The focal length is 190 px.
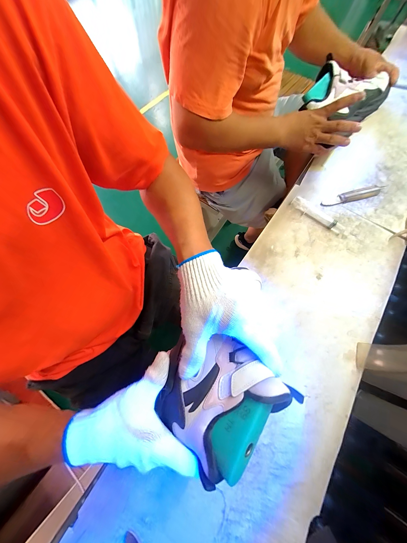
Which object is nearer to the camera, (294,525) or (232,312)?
(232,312)

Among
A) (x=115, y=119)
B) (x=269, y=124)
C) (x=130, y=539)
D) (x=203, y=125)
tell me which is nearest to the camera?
(x=115, y=119)

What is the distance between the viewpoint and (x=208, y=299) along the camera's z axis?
23.2 cm

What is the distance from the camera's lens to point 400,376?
298mm

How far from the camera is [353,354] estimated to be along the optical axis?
0.36 metres

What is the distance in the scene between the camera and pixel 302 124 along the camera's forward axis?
43.6 cm

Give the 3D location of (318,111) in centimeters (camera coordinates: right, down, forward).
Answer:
(26.8, -37.3, 44.2)

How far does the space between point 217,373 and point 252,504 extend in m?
0.22

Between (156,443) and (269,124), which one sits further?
(269,124)

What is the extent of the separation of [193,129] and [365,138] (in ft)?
1.84

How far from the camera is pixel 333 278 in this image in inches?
16.19

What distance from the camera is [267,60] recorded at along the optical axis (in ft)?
1.31

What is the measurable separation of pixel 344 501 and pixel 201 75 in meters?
0.77

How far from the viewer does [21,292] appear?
0.757 ft

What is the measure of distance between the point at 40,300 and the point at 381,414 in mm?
598

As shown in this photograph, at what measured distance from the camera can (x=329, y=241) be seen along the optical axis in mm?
447

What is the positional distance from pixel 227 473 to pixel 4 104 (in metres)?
0.39

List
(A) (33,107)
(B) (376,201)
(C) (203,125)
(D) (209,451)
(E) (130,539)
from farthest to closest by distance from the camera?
(B) (376,201) > (C) (203,125) > (E) (130,539) > (D) (209,451) > (A) (33,107)

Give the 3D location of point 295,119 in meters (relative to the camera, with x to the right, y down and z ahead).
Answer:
(0.213, -0.354, 0.439)

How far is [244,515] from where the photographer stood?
0.27 meters

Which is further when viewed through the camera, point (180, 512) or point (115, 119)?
point (180, 512)

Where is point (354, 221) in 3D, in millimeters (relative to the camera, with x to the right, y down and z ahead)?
(374, -123, 470)

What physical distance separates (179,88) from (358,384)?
25.29 inches
